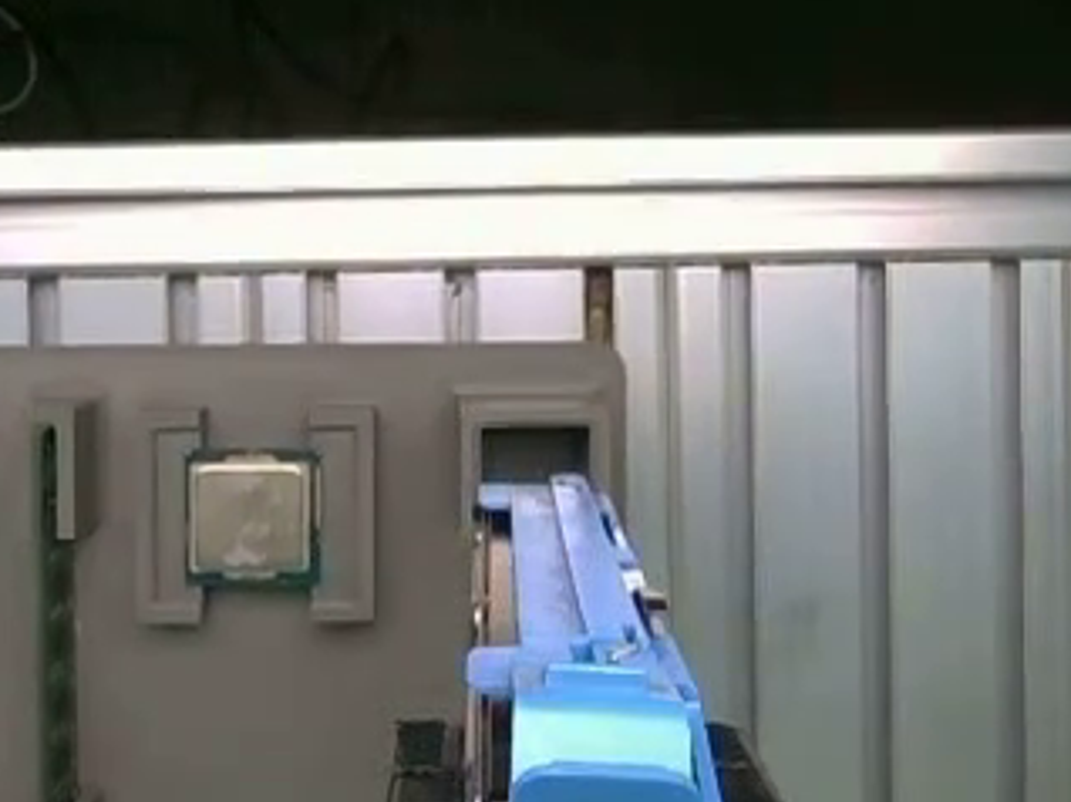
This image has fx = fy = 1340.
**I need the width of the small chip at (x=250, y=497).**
The small chip at (x=250, y=497): about 34 millimetres.

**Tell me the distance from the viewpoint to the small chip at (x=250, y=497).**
Estimated at 363 millimetres.

